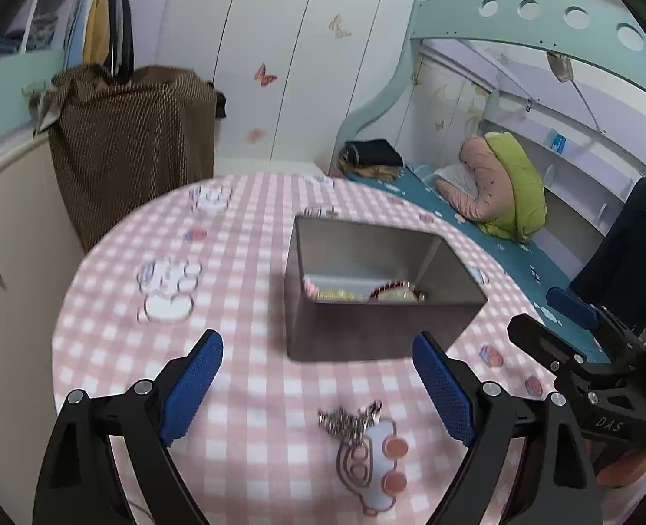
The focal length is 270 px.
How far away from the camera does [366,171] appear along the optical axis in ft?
4.501

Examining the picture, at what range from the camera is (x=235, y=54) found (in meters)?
1.004

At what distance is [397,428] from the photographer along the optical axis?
0.497 feet

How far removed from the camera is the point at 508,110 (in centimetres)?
140.4

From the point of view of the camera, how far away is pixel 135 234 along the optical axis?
0.808ft

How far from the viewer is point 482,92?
1.452 meters

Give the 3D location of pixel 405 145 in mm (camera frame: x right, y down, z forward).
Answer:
(566, -796, 1633)

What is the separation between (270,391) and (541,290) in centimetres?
131.2

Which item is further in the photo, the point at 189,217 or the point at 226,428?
the point at 189,217

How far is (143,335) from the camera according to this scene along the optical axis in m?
0.162

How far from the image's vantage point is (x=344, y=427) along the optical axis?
146 millimetres

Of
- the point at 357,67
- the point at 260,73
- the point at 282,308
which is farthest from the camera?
the point at 357,67

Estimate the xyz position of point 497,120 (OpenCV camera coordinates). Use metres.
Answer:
(1.341, -1.074, 1.498)

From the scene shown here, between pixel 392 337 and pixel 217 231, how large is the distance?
0.217 m

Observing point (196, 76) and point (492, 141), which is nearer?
point (196, 76)

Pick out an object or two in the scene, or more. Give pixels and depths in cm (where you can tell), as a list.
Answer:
- grey metal tin (374, 329): 16.6 cm
- red bead bracelet (393, 285)
- pink checked cloth (113, 329): 15.5 cm

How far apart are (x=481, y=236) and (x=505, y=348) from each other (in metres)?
1.167

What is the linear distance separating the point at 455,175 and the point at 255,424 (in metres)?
1.632
